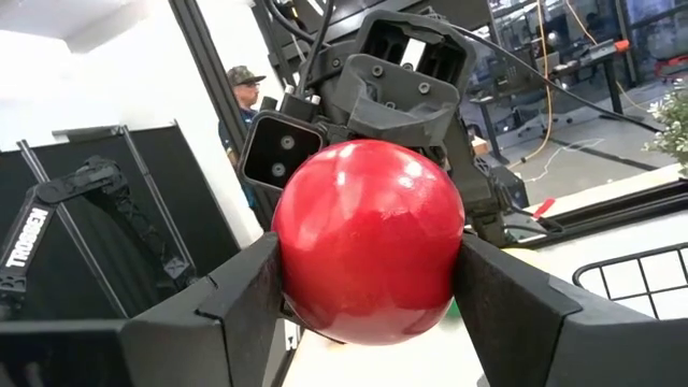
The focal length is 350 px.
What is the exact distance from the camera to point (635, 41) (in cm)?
388.3

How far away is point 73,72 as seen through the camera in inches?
141.50

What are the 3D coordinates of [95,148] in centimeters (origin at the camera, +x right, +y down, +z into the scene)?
(-225.6, -38.0, 316.0)

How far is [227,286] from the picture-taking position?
0.231 feet

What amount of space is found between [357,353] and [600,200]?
1.694ft

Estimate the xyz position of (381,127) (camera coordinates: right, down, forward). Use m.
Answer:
(0.014, -0.022, 0.125)

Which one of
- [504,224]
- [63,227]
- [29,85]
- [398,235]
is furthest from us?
[29,85]

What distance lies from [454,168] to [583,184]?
2.656 metres

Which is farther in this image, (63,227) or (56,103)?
(56,103)

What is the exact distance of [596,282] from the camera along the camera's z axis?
45.8 cm

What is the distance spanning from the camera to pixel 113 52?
3.685m

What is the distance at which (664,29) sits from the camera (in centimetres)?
382.8

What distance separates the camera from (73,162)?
295.0 centimetres

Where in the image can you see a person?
(245, 91)

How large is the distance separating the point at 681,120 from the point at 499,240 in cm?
28.4

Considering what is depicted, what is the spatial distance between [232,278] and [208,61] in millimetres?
627

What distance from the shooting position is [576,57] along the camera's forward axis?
12.765 ft

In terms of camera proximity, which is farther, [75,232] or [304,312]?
[75,232]
